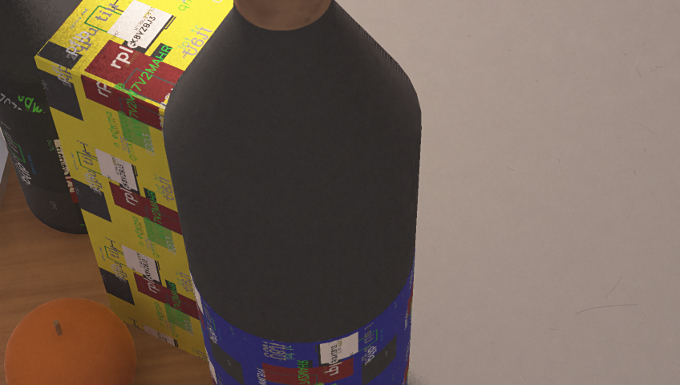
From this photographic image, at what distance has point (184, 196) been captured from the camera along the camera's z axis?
46.0cm

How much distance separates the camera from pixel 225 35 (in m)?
0.43

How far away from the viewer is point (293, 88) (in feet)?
1.38

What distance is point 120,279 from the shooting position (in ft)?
2.13

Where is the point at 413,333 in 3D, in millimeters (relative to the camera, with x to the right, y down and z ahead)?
(36, 70, 683)

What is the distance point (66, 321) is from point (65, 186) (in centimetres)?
8.0

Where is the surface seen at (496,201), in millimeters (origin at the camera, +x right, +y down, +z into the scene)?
(83, 5, 727)

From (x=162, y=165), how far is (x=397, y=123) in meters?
0.13

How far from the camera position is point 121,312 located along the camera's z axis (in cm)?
68.0

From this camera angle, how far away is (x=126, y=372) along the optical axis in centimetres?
63.4

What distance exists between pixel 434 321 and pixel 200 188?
265 millimetres

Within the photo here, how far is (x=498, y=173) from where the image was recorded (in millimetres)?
737

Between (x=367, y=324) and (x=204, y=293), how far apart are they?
6.2 cm

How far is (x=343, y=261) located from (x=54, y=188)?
257 mm

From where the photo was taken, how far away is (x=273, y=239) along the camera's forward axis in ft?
1.47

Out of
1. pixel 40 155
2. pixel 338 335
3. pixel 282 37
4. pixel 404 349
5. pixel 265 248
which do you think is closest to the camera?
pixel 282 37

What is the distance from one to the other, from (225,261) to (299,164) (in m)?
0.06

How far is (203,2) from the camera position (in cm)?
53.8

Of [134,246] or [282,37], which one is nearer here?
[282,37]

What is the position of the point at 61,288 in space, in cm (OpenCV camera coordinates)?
(-14.2, 4.9, 70.1)

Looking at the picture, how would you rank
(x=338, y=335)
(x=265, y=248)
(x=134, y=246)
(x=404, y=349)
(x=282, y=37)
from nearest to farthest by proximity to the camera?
(x=282, y=37) < (x=265, y=248) < (x=338, y=335) < (x=404, y=349) < (x=134, y=246)

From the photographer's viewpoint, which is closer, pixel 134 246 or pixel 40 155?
pixel 134 246

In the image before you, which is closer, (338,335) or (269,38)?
(269,38)
